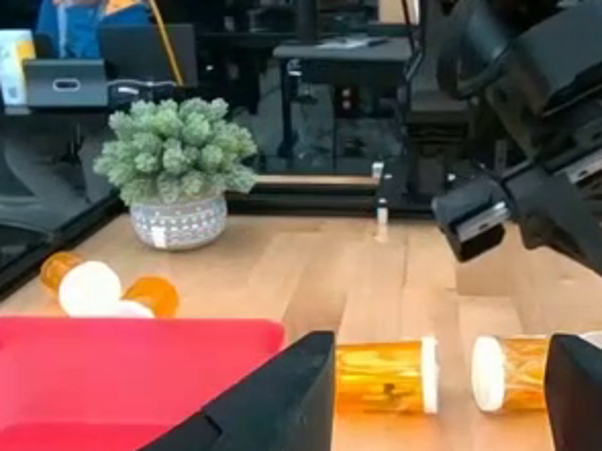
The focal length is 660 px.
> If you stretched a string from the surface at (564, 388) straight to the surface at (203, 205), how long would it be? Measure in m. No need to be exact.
They're about 0.59 meters apart.
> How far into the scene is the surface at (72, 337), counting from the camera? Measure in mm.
Estimated at 398 millimeters.
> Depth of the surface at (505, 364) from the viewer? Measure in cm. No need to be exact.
Its depth is about 38 centimeters.
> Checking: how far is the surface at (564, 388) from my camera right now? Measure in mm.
It's about 89 millimeters away.
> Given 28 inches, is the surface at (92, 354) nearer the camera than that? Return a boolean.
true
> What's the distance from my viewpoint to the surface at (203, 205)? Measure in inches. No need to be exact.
I'd say 26 inches.
